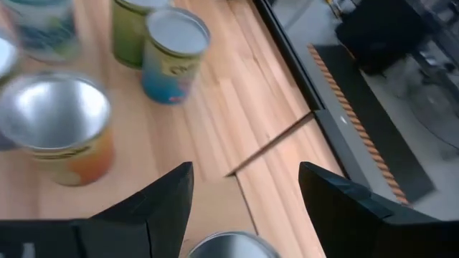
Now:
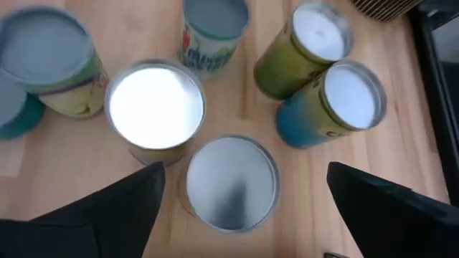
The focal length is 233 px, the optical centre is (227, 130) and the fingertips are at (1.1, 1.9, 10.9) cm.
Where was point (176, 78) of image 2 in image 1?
out of view
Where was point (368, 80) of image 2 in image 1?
[190, 19]
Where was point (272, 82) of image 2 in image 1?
[124, 48]
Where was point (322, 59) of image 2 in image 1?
[140, 6]
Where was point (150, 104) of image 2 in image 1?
out of view
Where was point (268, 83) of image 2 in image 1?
[123, 51]
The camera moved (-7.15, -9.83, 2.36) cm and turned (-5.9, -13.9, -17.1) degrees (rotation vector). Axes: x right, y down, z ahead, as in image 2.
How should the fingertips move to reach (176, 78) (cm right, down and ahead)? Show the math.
Same point in image 1: out of view, so can't triangulate
Depth ≈ 17.1 cm
Right of the camera = (x - centre x) · depth / focal length = (176 - 227) · 17.1 / 233 = -3.7 cm
Down from the camera = (y - centre y) · depth / focal length = (78 - 130) · 17.1 / 233 = -3.8 cm
From the fingertips = (right, down, depth) - fingertips = (-3.7, -3.8, 17.1) - (1.1, 1.9, 10.9) = (-4.8, -5.7, 6.2) cm
Is that point where the fingertips would close? no
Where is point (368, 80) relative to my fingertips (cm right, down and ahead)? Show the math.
Same point in image 1: (190, 19)
Lens distortion: small
Without the rotation = (190, 19) rotated by (5.9, 13.9, 17.1) degrees = (286, -11)
Parallax in y = -11 - 80 = -91 px
Pixels from centre = -11 - 130 = -141 px
Depth = (focal length · move down - pixels from centre · move ahead) / parallax = (233 · (-9.83) - (-141) · 2.36) / (-91) = (-2290.39 - (-332.76)) / (-91) = -1957.63 / (-91) = 21.5 cm
Right of the camera = (x - centre x) · depth / focal length = (368 - 227) · 21.5 / 233 = 13.0 cm
Down from the camera = (y - centre y) · depth / focal length = (80 - 130) · 21.5 / 233 = -4.6 cm
From the fingertips = (right, down, depth) - fingertips = (13.0, -4.6, 21.5) - (1.1, 1.9, 10.9) = (11.9, -6.5, 10.6) cm
Is that point where the fingertips would close? no
